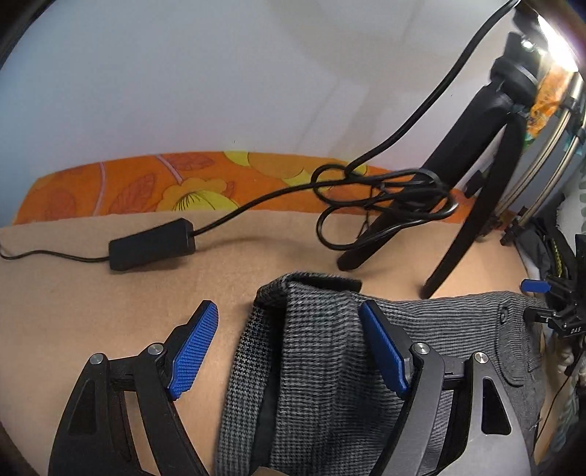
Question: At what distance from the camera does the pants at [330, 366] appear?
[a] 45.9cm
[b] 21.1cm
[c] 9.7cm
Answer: c

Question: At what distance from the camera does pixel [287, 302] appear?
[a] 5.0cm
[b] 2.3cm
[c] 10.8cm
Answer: c

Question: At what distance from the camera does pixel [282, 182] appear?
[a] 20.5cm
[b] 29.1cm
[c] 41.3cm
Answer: a

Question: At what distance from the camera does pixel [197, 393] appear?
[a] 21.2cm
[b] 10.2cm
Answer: b

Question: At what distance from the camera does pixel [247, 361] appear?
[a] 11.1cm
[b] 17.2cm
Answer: a

